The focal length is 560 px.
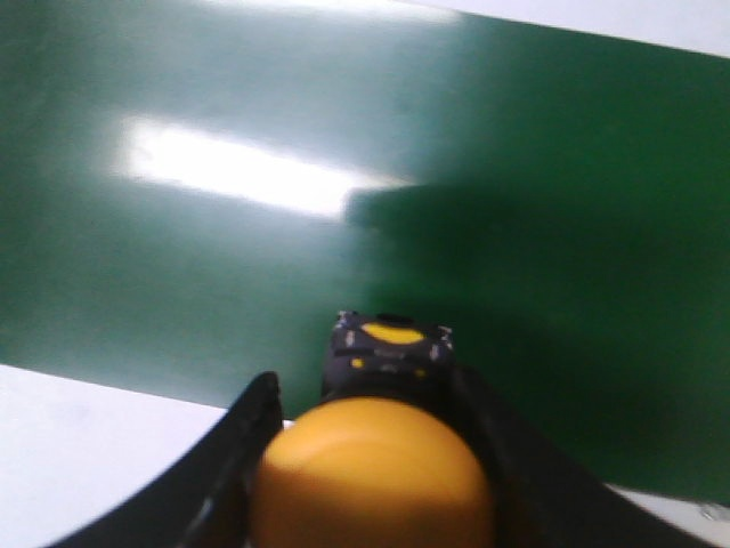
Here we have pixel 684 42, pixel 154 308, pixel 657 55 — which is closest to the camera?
pixel 657 55

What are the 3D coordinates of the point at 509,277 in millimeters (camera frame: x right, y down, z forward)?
(50, 6, 191)

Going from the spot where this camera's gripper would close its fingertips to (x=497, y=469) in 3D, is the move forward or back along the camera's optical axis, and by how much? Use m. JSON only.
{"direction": "back", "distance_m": 0.036}

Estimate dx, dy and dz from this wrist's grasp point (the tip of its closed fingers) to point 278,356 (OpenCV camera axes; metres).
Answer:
(-0.032, 0.002, 0.083)

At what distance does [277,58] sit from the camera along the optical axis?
0.620 ft

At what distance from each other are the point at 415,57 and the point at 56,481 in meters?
0.27

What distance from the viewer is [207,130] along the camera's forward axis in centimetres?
19.3

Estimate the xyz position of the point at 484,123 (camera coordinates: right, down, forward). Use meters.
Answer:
(0.041, -0.045, 0.186)

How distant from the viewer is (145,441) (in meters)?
0.28

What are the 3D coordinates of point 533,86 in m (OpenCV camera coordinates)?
(0.056, -0.057, 0.184)

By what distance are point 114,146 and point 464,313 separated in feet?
0.44

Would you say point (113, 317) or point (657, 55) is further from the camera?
point (113, 317)

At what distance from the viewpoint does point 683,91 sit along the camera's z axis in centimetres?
18.1

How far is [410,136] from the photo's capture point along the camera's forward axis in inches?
7.42

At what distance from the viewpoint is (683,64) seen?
18.0cm

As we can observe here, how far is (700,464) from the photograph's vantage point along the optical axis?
0.19 metres

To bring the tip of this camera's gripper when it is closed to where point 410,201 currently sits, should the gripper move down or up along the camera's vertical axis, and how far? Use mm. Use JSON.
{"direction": "up", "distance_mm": 52}

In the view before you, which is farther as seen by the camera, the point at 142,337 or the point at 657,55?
the point at 142,337

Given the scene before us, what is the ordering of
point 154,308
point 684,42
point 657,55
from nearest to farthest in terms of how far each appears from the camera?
1. point 657,55
2. point 154,308
3. point 684,42

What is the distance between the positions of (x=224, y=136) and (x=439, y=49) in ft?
0.26

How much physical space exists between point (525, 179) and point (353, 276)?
2.61 inches

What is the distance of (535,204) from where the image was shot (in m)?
0.19

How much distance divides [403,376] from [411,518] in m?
0.03

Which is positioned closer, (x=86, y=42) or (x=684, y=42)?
(x=86, y=42)

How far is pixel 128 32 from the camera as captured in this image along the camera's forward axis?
192mm

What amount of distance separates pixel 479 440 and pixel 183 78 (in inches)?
6.23

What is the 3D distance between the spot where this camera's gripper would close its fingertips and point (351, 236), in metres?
0.09
